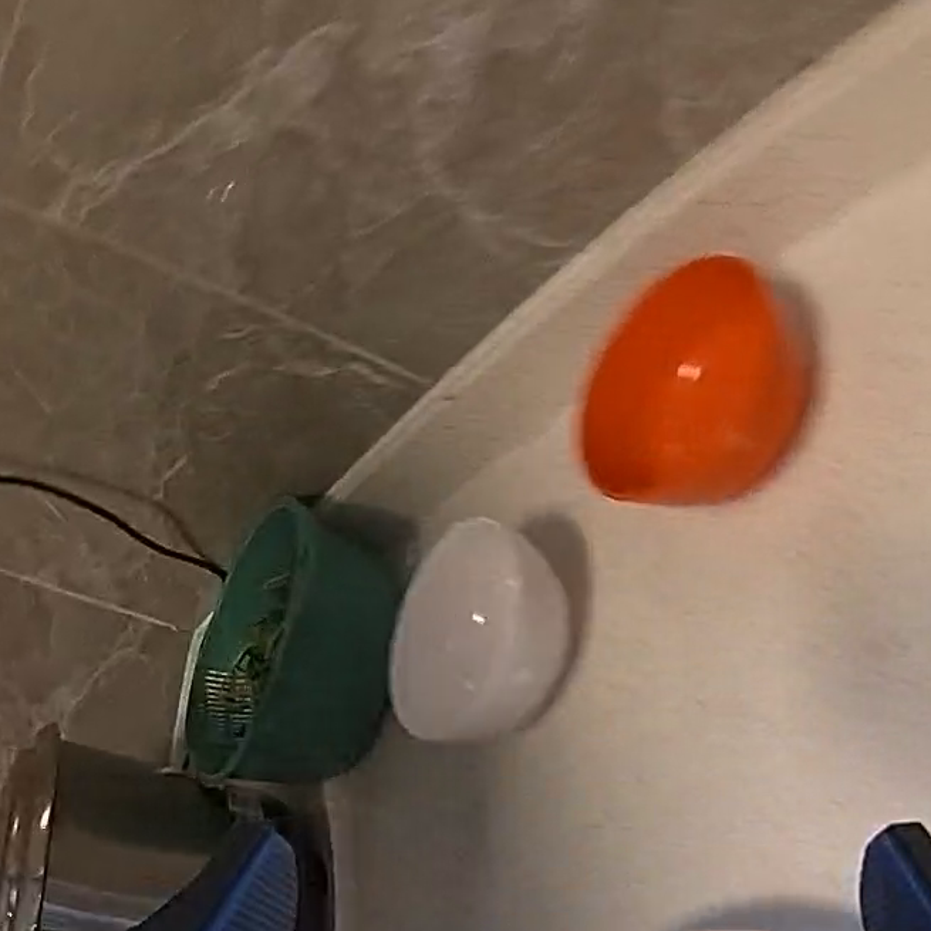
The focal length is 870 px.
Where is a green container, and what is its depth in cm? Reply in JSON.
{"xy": [287, 678], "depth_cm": 49.0}
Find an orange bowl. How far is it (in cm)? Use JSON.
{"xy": [698, 388], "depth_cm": 37.9}
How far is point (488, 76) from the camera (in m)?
0.315
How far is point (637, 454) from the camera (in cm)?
37.6
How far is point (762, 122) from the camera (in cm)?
32.8
